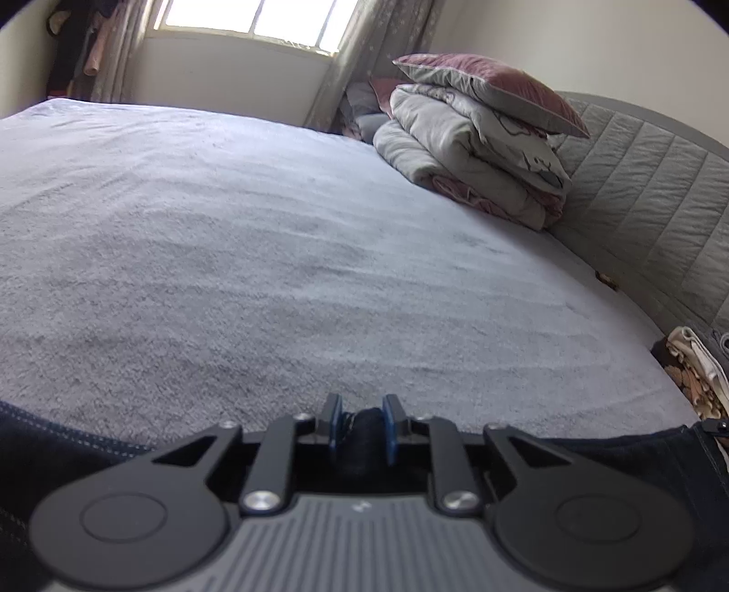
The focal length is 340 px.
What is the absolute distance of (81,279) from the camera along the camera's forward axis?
0.542ft

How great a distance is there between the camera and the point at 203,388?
0.15 meters

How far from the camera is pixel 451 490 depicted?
0.204 ft

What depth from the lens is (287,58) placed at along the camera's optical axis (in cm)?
171.8

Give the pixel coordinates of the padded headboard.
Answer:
(646, 191)

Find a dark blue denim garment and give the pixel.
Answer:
(638, 455)

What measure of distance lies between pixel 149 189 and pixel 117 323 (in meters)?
0.24

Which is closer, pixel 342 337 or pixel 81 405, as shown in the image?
pixel 81 405

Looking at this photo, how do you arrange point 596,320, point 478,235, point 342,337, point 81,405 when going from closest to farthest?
point 81,405
point 342,337
point 596,320
point 478,235

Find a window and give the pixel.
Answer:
(246,17)

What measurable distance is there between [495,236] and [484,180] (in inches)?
10.09

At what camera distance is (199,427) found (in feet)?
0.43

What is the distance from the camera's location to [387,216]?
48.5cm

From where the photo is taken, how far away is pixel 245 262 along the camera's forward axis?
0.25 metres

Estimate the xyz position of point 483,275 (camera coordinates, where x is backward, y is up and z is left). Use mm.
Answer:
(-410, 57, -153)

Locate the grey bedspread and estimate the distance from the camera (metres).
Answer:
(273, 251), 0.282 metres

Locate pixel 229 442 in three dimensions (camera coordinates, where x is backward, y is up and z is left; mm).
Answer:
(-82, -33, 35)

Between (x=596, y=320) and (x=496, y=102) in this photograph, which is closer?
(x=596, y=320)

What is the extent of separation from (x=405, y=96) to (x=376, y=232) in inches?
36.14

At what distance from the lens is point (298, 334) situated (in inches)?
8.10

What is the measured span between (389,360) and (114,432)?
0.532 ft
